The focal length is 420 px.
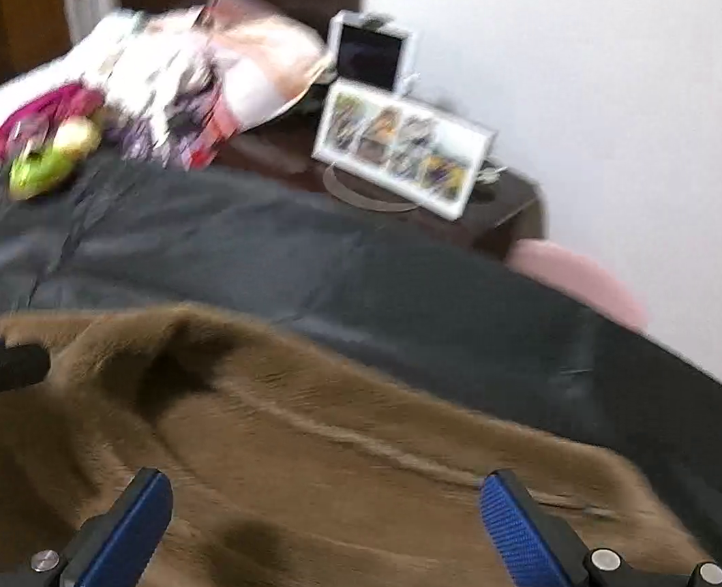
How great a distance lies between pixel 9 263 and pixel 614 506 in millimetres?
375

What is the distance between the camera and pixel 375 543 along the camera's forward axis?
4.79 inches

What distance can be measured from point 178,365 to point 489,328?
15.1cm

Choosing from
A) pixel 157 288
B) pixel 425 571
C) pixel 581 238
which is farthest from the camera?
pixel 581 238

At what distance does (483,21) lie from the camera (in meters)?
0.65

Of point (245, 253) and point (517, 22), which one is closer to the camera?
point (245, 253)

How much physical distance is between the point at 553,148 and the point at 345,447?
29.05 inches

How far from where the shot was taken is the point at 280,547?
0.12 meters

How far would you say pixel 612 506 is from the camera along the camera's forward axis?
0.424 feet

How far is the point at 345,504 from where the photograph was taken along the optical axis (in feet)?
0.42

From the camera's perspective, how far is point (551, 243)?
0.71 m

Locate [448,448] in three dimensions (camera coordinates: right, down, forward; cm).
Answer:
(3.3, 5.6, 14.5)

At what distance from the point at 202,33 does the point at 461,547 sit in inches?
53.30

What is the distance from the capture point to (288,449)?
5.58 inches

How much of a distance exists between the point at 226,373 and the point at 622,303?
0.70 meters

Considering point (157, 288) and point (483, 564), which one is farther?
point (157, 288)

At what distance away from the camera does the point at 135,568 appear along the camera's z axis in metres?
0.07

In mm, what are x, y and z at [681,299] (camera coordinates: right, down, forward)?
(593, -15, 611)

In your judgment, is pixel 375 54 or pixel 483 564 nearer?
pixel 483 564

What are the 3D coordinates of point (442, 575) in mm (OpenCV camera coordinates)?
(29, 93, 116)

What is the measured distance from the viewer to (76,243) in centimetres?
23.4

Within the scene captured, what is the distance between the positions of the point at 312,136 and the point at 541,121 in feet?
1.41

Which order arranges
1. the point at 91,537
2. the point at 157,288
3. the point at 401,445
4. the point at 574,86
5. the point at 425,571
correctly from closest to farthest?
the point at 91,537 < the point at 425,571 < the point at 401,445 < the point at 157,288 < the point at 574,86
